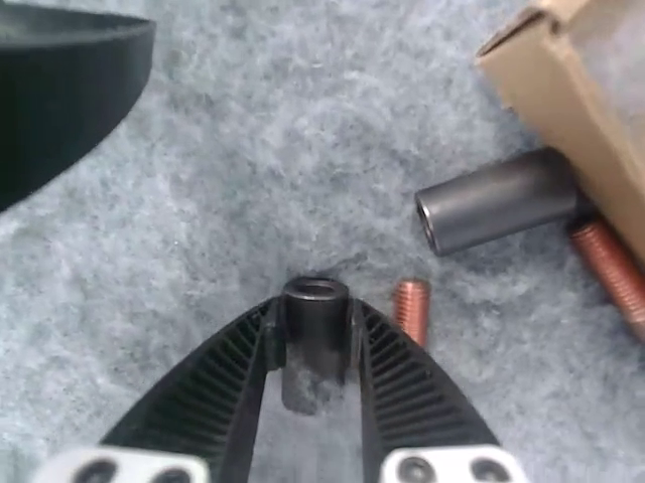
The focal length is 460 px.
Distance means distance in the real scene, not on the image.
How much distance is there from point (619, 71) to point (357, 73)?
0.213 ft

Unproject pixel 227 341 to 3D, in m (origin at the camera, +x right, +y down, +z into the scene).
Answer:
(-0.021, 0.024, 0.107)

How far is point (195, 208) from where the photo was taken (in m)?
0.131

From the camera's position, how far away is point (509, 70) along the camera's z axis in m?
0.099

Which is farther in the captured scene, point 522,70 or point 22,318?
point 22,318

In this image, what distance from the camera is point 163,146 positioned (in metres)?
0.128

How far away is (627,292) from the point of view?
4.65 inches

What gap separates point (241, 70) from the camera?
0.398 ft

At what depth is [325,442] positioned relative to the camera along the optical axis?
14.6 cm

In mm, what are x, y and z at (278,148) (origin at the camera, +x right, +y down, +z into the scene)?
(-11, -24, 125)

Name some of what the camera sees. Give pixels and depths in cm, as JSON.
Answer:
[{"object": "dark sleeve", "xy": [313, 296], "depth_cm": 11.6}, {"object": "copper bolt", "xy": [410, 311], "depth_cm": 12.8}]

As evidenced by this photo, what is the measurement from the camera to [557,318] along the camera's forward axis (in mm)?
130

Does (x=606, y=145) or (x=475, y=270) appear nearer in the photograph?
(x=606, y=145)

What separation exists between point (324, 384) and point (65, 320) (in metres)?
0.083

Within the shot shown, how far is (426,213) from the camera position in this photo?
0.114 metres
